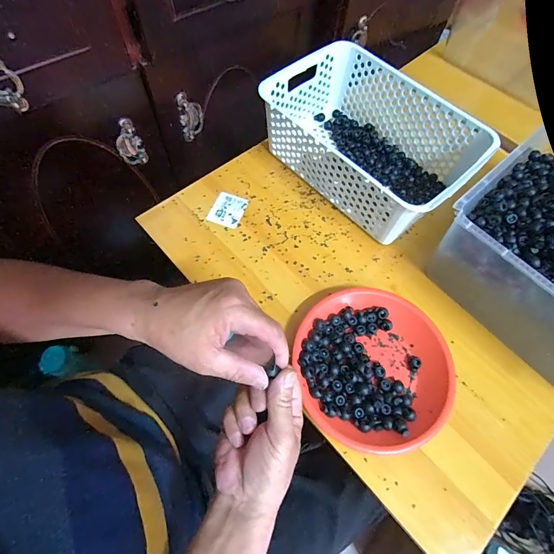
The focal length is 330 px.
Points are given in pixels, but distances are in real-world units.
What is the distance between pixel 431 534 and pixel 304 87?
63.8cm

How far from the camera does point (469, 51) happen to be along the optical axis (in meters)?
0.848

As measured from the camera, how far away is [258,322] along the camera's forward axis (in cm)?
27.2

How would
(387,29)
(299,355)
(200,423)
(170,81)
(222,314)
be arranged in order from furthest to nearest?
(387,29) → (170,81) → (200,423) → (299,355) → (222,314)

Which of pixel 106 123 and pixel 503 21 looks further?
pixel 503 21

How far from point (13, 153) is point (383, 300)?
51.3cm

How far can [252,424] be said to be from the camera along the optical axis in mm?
297

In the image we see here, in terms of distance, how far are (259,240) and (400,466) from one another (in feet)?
1.125

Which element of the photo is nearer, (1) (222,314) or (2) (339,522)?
(1) (222,314)

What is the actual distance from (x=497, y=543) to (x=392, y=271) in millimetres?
490

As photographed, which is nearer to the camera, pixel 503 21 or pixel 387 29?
pixel 387 29

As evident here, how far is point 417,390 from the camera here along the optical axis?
417 mm

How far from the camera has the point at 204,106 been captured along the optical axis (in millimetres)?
578

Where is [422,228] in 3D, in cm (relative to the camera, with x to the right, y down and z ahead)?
(23.7, -7.9, 53.9)

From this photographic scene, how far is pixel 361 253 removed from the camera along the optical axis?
504 mm

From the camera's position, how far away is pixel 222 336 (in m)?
0.273

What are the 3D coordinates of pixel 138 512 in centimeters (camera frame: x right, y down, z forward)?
(-12.6, 21.5, 30.2)

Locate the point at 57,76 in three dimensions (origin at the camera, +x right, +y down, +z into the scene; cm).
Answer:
(-26.6, -24.2, 40.0)

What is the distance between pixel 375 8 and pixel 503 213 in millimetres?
480

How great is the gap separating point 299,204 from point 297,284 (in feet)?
0.472

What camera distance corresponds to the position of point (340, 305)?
0.444 m

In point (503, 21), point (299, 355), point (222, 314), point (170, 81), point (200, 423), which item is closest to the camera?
point (222, 314)

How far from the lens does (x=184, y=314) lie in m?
0.268
